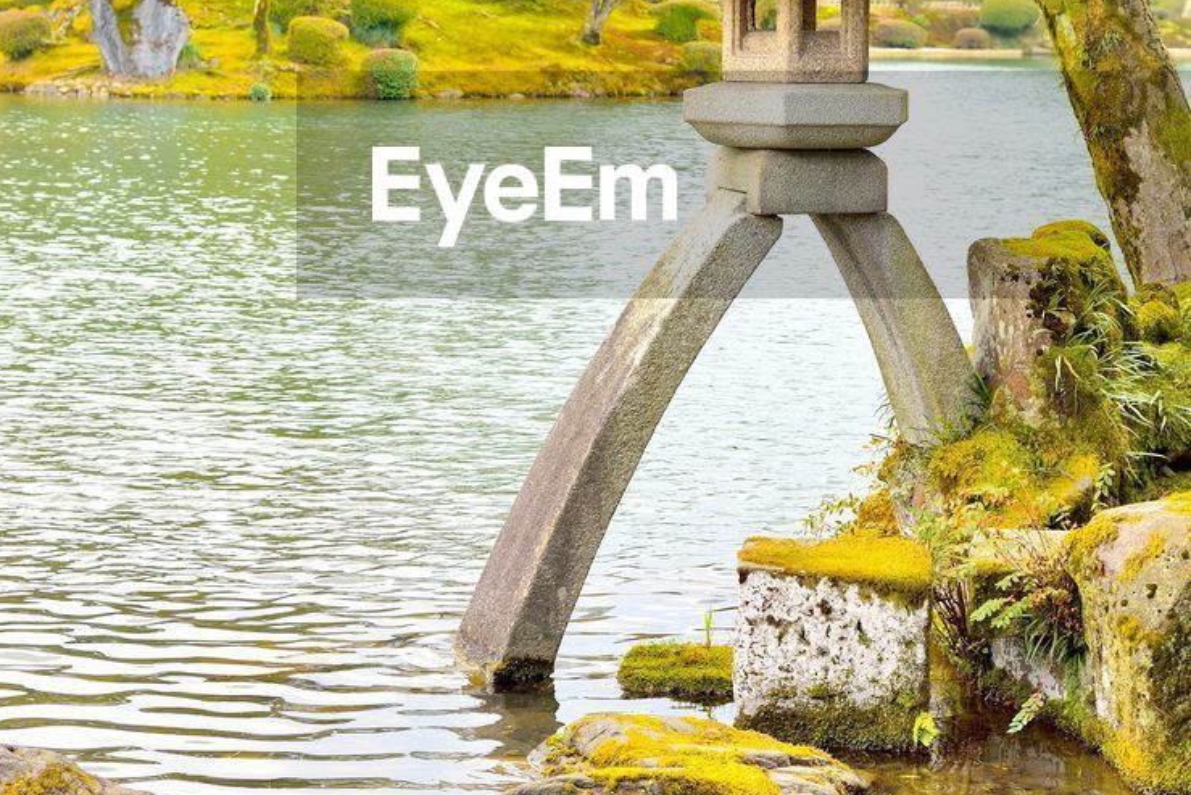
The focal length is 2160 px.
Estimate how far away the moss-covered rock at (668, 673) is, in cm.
711.3
